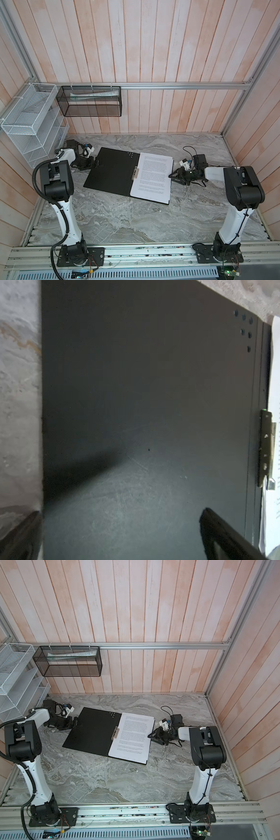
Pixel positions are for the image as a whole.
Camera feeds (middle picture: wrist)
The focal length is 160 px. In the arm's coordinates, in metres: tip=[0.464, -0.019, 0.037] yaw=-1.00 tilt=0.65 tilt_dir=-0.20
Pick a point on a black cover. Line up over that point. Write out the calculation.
Black cover: pixel (145, 389)
Where the gripper would land: (103, 501)
Gap right in the picture ≈ 0.034 m
Gap up in the picture ≈ 0.077 m
Picture right, in the arm's axes = (cos(yaw), sin(yaw)) = (cos(-1.00), sin(-1.00)) = (0.540, -0.841)
Picture up, in the arm's axes = (-sin(yaw), cos(yaw)) = (0.841, 0.540)
Move = gap right × picture right + gap up × picture up = 0.034 × (0.540, -0.841) + 0.077 × (0.841, 0.540) = (0.083, 0.013) m
New position = tip + move = (0.464, -0.019) + (0.083, 0.013) = (0.547, -0.006) m
Length of the move = √(0.083² + 0.013²) = 0.084 m
Lined up already (within 0.02 m)? 0.084 ≥ 0.02, so no
